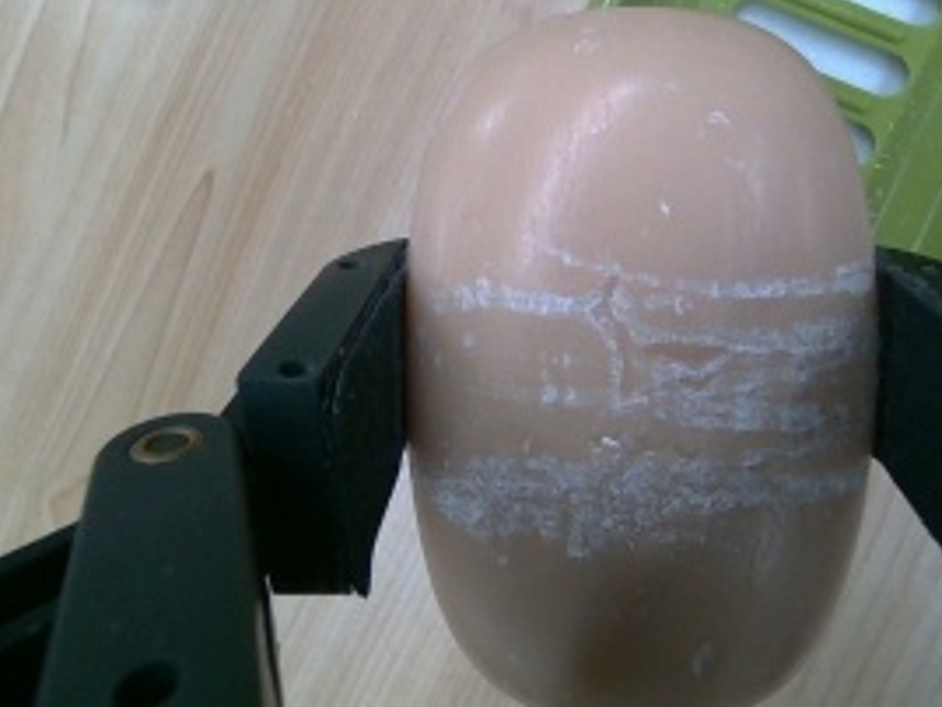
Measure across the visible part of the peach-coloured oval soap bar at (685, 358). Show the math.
Real size ≈ 5.0 cm
Opposite edges: (411, 358), (873, 358)
Size in pixels = 873 − 411 = 462 px
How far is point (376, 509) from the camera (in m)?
0.078
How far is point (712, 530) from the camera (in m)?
0.077
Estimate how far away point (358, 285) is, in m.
0.085
